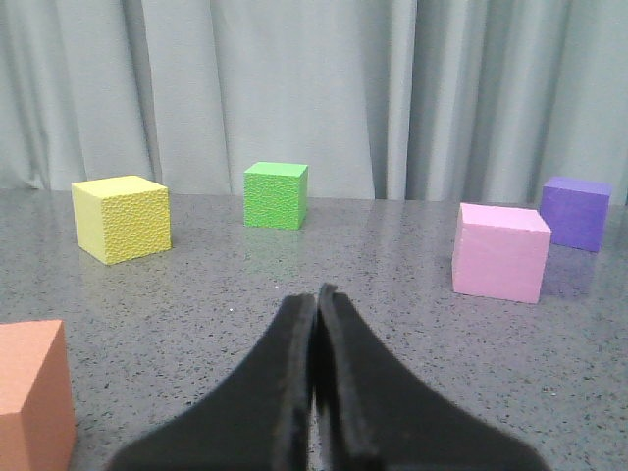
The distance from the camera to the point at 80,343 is 11.7 in.
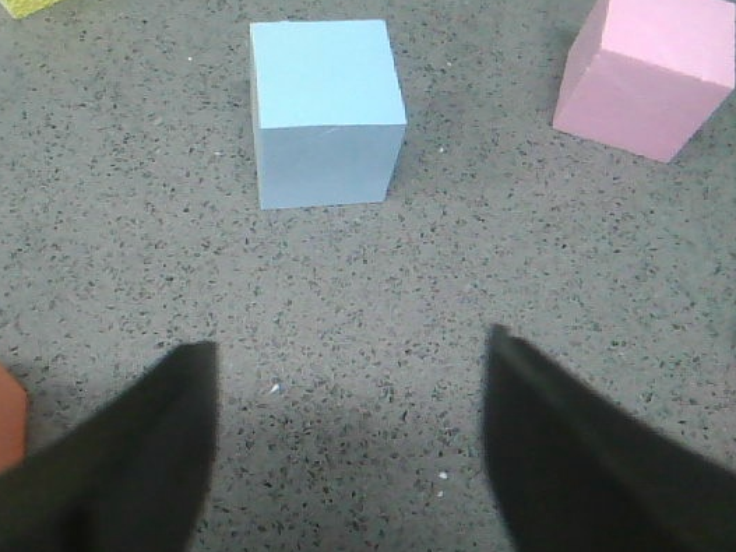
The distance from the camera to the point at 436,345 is 11.8 in.
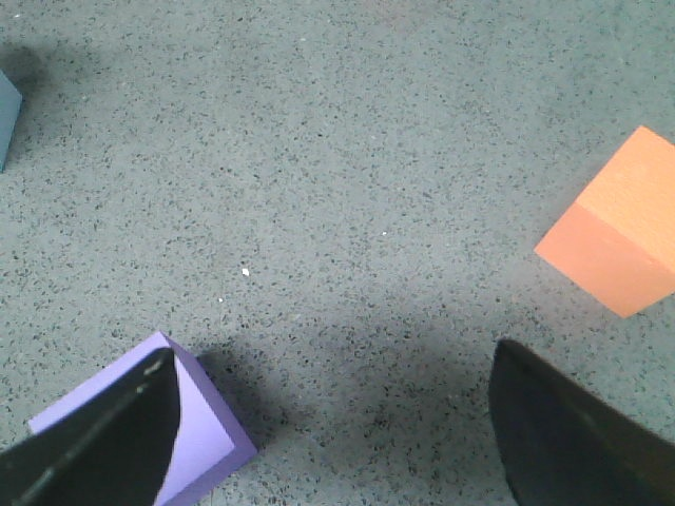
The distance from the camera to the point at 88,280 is 11.7 in.
